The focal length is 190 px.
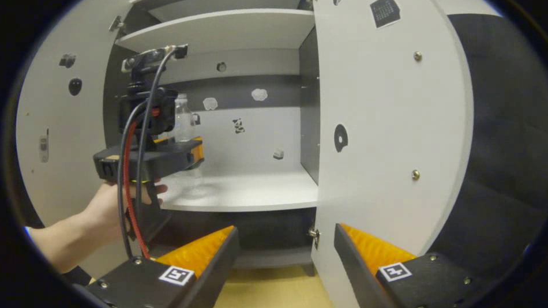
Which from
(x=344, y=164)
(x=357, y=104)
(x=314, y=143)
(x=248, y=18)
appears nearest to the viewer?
(x=357, y=104)

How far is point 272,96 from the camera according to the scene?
0.600 meters

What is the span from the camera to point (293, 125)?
633mm

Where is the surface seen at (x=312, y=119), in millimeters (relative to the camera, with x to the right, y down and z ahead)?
(102, -103, 471)

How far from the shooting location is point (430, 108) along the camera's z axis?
9.4cm

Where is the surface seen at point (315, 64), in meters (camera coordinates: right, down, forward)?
(0.098, -0.250, 0.394)

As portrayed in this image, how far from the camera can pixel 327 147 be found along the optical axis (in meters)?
0.322

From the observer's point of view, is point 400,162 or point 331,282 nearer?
point 400,162

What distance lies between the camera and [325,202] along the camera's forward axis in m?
0.340

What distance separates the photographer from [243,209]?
1.148ft

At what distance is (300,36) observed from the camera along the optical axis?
0.439 m

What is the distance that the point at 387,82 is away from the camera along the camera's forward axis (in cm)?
14.0

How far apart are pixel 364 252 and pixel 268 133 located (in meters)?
0.564

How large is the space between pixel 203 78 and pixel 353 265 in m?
0.665

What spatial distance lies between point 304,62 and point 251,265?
2.270 feet

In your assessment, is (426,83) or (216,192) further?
(216,192)

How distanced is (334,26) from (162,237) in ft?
2.497
